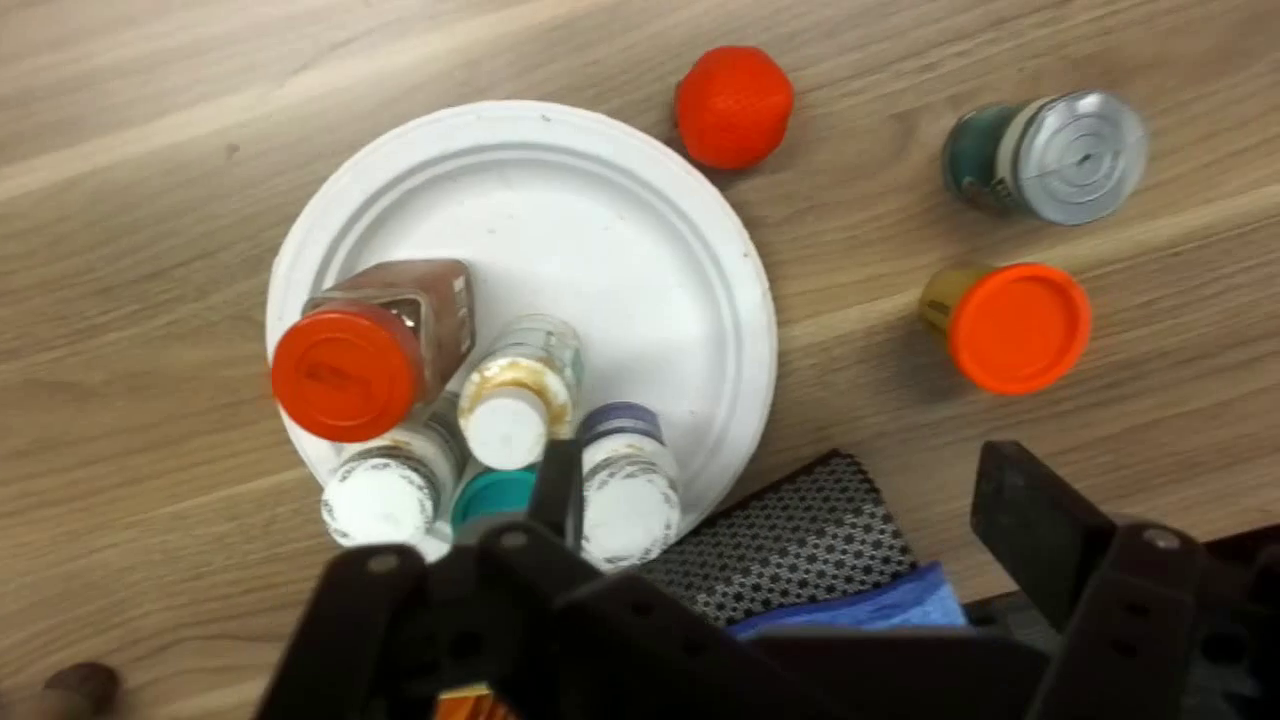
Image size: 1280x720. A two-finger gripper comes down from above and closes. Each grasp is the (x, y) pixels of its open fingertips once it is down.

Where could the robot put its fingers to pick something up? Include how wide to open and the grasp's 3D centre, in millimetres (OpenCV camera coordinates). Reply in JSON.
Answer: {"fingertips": [[962, 234], [986, 394]], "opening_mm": 71, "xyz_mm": [139, -20, 307]}

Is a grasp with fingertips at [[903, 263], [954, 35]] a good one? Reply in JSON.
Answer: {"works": false, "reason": "misses"}

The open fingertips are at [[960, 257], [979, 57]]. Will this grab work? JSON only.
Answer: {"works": false, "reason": "slips"}

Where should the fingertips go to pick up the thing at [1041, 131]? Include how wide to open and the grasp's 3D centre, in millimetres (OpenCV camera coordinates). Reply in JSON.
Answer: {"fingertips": [[1023, 245], [1058, 67]], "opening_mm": 65, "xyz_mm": [151, -78, 279]}

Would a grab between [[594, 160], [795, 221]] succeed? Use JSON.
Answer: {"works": false, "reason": "slips"}

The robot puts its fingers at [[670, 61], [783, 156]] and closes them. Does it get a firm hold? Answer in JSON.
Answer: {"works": true}

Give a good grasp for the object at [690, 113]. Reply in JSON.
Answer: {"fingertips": [[702, 23], [745, 193]]}

